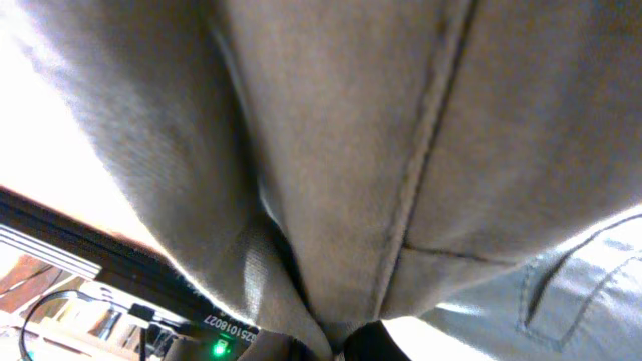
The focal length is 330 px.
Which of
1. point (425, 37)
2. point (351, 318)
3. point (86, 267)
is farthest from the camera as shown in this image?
point (86, 267)

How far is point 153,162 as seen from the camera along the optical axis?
0.060 meters

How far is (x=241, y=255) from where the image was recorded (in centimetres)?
7.7

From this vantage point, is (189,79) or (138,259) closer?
(189,79)

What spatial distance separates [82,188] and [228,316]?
0.127 metres

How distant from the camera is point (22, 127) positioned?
14.8cm

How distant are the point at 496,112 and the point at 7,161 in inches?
9.55

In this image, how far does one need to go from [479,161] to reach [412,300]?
3.7 centimetres

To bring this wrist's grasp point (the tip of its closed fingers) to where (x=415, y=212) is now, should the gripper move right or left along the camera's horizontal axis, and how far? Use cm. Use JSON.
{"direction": "right", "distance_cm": 1.9}

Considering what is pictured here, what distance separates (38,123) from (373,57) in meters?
0.161

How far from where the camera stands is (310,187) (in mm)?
64

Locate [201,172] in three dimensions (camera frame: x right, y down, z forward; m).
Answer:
(-0.025, -0.002, 0.066)

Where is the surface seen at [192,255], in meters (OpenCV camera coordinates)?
(-0.029, 0.016, 0.072)

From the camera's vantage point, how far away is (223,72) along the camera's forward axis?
6.0 centimetres

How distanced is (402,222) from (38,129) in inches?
6.63

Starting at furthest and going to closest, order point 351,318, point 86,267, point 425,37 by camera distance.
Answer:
point 86,267
point 351,318
point 425,37

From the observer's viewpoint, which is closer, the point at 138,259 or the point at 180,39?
the point at 180,39

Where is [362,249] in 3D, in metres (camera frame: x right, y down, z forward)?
(0.008, 0.014, 0.069)

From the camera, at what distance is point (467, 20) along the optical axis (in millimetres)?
47

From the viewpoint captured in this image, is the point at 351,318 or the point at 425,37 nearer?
the point at 425,37

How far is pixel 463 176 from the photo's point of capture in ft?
0.199

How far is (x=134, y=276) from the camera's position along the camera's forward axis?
0.225 metres

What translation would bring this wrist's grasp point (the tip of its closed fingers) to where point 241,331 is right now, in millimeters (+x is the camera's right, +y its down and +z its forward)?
(-59, 75, 141)

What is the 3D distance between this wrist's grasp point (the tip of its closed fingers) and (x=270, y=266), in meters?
0.026

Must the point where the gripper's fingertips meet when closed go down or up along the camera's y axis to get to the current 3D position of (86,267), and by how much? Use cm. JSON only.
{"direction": "down", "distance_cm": 2.7}

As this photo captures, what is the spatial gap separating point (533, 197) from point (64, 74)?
8.5 centimetres

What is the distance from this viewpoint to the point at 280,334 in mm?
62
